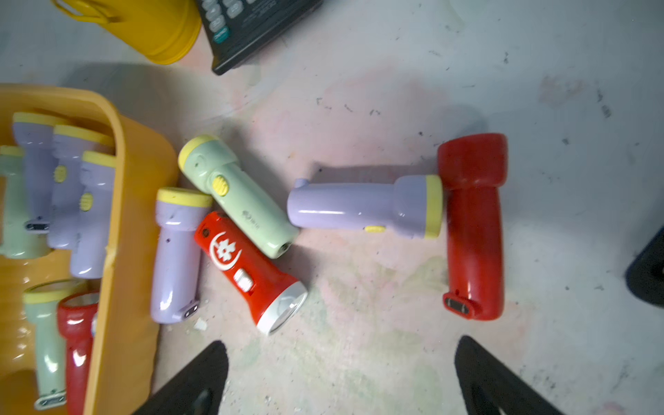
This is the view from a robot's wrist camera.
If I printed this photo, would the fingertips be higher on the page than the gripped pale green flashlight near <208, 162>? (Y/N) N.
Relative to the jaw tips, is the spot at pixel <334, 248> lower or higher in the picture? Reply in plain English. The spot at pixel <334, 248> is higher in the picture.
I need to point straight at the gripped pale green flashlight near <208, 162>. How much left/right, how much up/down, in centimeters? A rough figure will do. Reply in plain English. Adjust 11 centimetres to the left and 4 centimetres up.
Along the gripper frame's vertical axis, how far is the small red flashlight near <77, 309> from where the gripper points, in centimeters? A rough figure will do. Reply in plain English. The gripper's vertical error to the small red flashlight near <77, 309>, expressed in its own frame, is 9 centimetres down.
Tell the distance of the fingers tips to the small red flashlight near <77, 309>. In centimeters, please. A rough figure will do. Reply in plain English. My estimate: 29 centimetres.
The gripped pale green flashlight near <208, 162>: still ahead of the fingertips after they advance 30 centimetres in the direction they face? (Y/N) N
